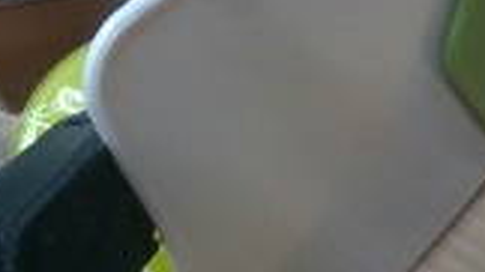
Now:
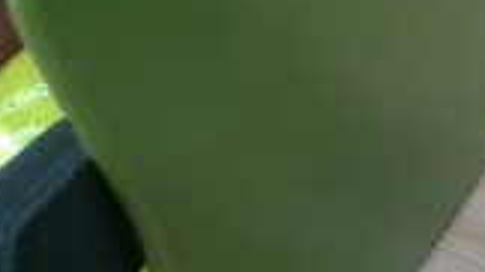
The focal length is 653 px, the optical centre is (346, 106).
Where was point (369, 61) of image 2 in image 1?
out of view
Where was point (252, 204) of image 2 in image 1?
out of view
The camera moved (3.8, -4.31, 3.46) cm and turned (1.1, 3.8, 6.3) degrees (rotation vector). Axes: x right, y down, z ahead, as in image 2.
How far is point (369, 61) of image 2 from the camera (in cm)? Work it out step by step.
Match in image 1: out of view, so can't triangulate
Depth by eye ~ 11.5 cm
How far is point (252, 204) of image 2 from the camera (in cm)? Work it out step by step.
Match in image 1: out of view, so can't triangulate
Depth by eye ~ 10.1 cm
